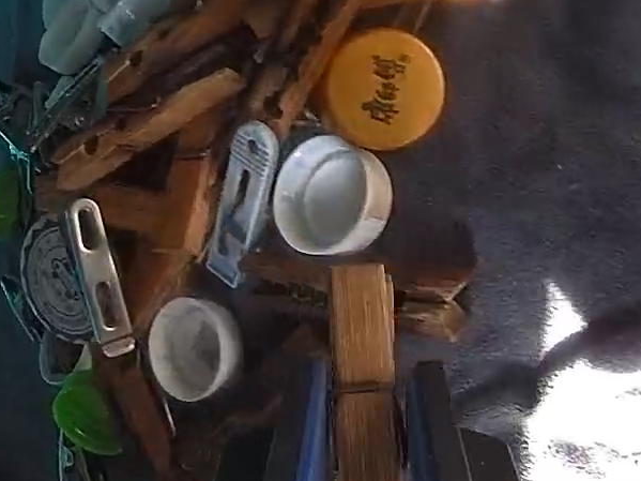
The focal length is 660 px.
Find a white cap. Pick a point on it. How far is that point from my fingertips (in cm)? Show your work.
Where the fingertips would meet: at (369, 393), depth ~ 12.9 cm
White cap: at (332, 195), depth ~ 15.3 cm
Forward = object depth - fingertip depth = 15.3 - 12.9 = 2.4 cm
Right of the fingertips ~ -0.8 cm
Down from the fingertips ~ -4.0 cm
Total distance = sqrt(forward**2 + right**2 + down**2) = sqrt(2.4**2 + (-0.8)**2 + (-4.0)**2) = 4.7 cm
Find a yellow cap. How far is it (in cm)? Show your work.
Pixel: (385, 88)
Edge pixels: (351, 142), (418, 38)
Span in pixels = sqrt((418 - 351)**2 + (142 - 38)**2) = 124 px
Actual span ~ 2.7 cm
Depth = focal length * actual span / span in pixels = 660 * 2.7 / 124 = 14.4 cm
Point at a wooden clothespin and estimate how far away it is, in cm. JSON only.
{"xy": [367, 418], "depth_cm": 11.7}
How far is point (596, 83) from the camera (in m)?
0.134
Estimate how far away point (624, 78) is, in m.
0.131
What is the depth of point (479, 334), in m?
0.142
